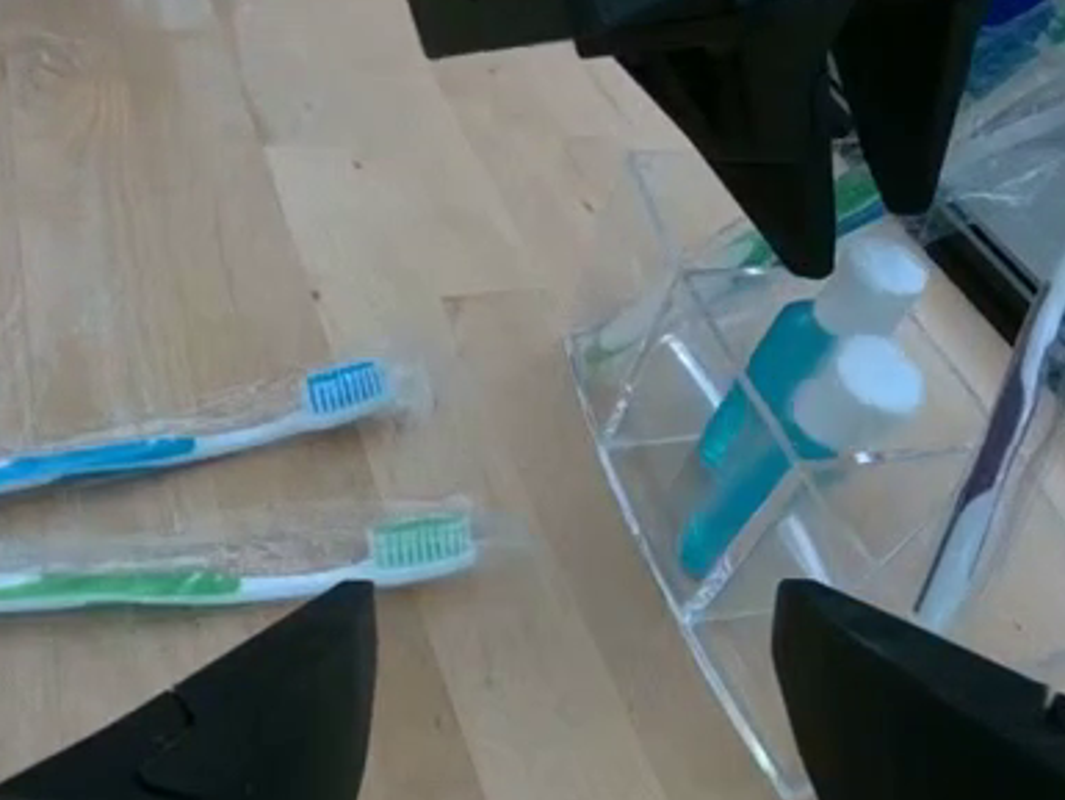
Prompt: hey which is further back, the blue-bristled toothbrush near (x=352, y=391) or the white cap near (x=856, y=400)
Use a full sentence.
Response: In this photo, of the blue-bristled toothbrush near (x=352, y=391) and the white cap near (x=856, y=400), the more distant one is the blue-bristled toothbrush.

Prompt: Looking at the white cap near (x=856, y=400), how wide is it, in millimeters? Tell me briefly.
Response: Edge to edge, the white cap near (x=856, y=400) spans 29 millimeters.

